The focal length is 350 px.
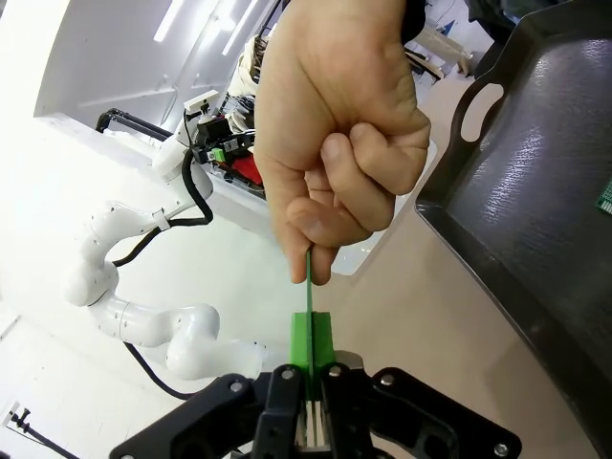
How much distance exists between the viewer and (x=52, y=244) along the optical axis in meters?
1.753

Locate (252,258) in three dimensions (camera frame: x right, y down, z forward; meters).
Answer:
(-0.319, 0.122, 1.930)

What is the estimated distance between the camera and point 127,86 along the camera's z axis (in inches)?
102.87

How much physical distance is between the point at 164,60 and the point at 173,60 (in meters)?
0.213

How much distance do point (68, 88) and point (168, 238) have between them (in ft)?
4.349

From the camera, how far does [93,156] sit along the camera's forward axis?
5.211ft

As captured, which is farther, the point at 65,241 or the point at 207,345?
the point at 65,241

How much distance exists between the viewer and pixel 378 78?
0.148m

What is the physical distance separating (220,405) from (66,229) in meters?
2.185

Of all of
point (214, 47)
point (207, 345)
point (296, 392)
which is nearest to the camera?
point (296, 392)

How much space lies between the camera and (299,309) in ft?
6.626

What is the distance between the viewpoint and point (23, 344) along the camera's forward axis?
86.28 inches

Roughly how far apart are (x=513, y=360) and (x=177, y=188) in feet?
2.495

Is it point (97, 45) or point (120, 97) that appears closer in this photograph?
point (97, 45)

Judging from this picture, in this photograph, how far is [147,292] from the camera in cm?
191.6

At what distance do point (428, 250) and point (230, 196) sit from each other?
1839 mm

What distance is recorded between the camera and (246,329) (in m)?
1.995

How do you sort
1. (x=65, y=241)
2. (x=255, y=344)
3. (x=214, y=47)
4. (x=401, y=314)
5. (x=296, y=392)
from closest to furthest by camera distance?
(x=296, y=392) → (x=401, y=314) → (x=255, y=344) → (x=65, y=241) → (x=214, y=47)

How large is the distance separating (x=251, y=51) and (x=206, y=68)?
10.462 ft

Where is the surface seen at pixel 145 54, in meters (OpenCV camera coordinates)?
(-1.486, -1.658, 2.595)

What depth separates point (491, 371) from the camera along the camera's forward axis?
25.1cm

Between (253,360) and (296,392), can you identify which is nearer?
(296,392)

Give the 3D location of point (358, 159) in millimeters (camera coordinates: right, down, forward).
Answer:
(24, -38, 167)
